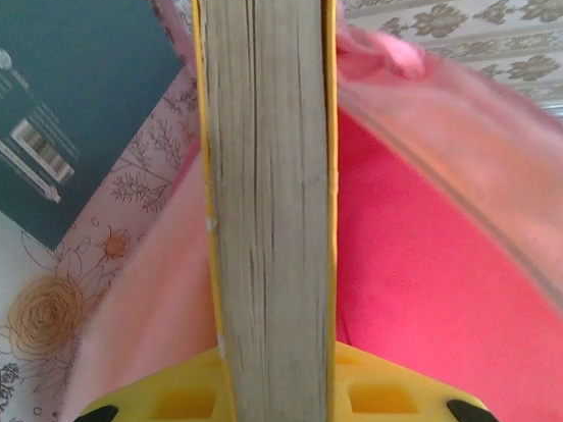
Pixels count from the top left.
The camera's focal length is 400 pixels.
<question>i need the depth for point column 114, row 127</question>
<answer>0.215 m.</answer>
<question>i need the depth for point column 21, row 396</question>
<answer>0.184 m.</answer>
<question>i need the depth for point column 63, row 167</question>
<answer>0.188 m.</answer>
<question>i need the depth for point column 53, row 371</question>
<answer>0.199 m.</answer>
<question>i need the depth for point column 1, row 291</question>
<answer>0.174 m.</answer>
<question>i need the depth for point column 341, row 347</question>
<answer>0.085 m.</answer>
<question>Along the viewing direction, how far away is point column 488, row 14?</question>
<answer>0.535 m.</answer>
